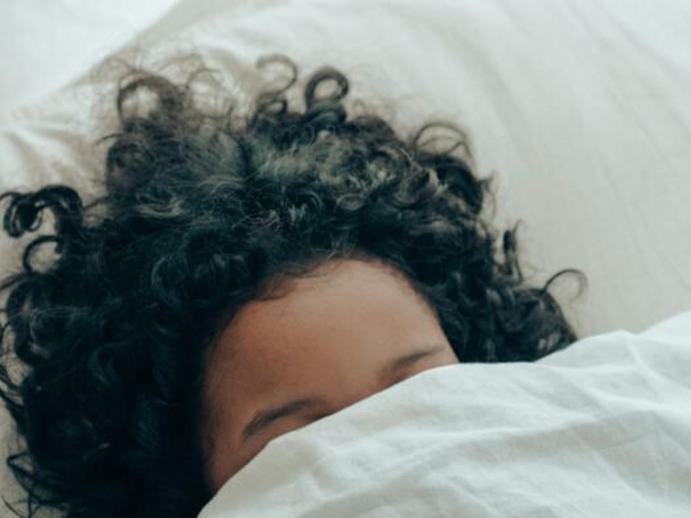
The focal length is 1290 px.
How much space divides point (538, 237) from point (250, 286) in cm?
31

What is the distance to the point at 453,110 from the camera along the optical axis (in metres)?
1.15

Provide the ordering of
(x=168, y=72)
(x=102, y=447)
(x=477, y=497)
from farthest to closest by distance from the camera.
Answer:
1. (x=168, y=72)
2. (x=102, y=447)
3. (x=477, y=497)

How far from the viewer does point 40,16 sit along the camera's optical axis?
1203 millimetres

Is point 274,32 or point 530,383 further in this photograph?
point 274,32

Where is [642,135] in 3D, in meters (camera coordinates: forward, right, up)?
(1.15, 0.26, 0.11)

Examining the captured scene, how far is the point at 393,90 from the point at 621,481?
1.57 ft

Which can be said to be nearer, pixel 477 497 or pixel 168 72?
pixel 477 497

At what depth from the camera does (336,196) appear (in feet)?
3.24

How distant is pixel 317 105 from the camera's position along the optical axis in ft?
3.60

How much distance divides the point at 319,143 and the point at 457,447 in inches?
13.1

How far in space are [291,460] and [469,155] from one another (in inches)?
16.1

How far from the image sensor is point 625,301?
110 centimetres

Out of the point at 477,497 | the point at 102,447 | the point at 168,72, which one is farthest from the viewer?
the point at 168,72

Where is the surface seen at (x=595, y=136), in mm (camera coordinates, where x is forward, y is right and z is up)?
(1147, 221, 108)

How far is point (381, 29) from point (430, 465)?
20.4 inches

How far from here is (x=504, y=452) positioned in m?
0.80

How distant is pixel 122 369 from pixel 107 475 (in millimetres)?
81

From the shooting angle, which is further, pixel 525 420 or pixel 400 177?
pixel 400 177

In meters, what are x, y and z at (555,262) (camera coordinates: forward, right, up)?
(1.12, 0.18, 0.00)

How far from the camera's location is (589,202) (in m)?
1.13

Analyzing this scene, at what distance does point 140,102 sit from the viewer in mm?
1110

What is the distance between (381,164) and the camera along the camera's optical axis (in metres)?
1.05
